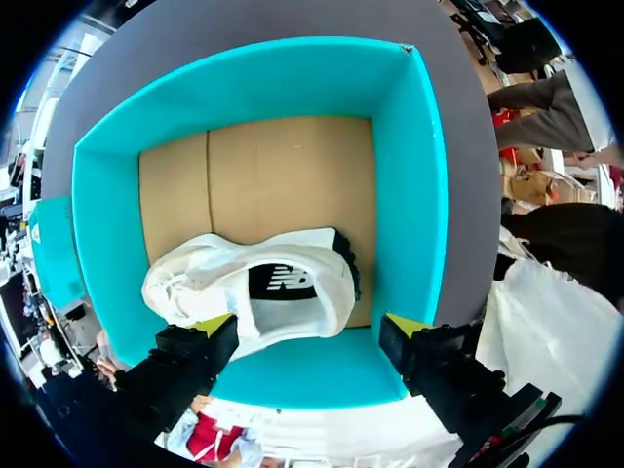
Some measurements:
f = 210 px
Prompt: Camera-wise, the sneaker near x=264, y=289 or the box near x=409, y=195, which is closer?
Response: the box

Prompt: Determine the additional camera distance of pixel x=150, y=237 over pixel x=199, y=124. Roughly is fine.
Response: 61 millimetres

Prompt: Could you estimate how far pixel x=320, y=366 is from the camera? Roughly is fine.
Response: 199 millimetres

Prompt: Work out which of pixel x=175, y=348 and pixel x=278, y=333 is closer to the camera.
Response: pixel x=175, y=348

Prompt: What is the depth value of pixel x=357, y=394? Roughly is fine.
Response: 153 millimetres

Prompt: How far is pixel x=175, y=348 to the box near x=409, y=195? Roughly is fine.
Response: 174 millimetres

